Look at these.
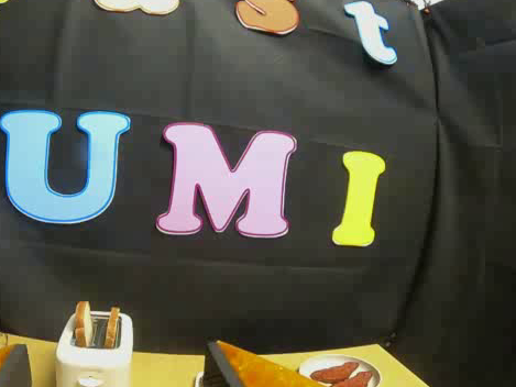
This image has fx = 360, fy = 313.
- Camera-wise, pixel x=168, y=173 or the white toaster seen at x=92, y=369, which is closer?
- the white toaster seen at x=92, y=369
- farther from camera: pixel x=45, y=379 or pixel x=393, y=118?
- pixel x=393, y=118
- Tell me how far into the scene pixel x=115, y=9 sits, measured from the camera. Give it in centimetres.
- 79.1 cm
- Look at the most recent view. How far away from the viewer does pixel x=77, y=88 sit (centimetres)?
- 75.4 cm
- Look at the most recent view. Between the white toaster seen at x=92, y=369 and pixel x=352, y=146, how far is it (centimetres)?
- 92.8 cm
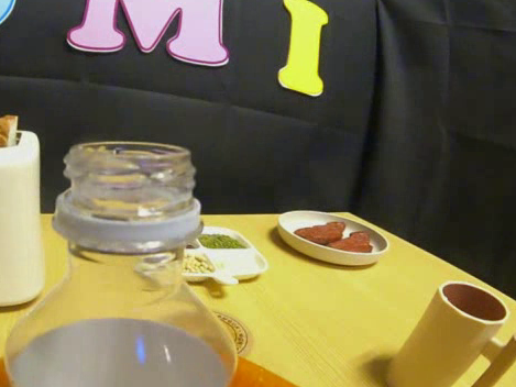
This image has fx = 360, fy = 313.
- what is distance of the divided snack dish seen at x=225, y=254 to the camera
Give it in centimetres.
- 45.7 cm
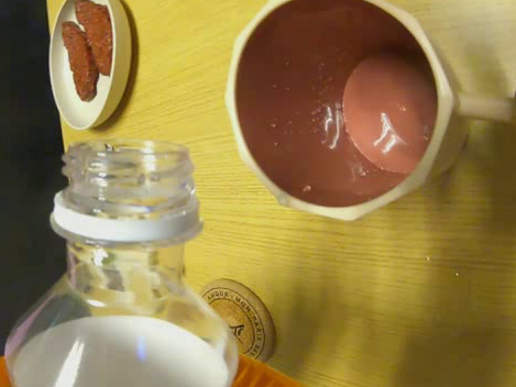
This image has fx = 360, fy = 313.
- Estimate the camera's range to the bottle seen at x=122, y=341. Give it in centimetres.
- 7.4 cm
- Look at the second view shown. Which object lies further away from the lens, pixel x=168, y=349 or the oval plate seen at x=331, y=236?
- the oval plate seen at x=331, y=236
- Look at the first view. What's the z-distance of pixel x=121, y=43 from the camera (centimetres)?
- 79.7 cm
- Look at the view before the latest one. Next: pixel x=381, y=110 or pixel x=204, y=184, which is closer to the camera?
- pixel x=204, y=184
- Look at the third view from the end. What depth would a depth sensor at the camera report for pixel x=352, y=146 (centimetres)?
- 105.3 cm
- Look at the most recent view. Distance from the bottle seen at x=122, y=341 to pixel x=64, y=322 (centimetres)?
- 1.6 cm
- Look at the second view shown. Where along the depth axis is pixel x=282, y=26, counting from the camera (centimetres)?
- 81.8 cm
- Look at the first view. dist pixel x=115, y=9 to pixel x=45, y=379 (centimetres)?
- 104.0 cm
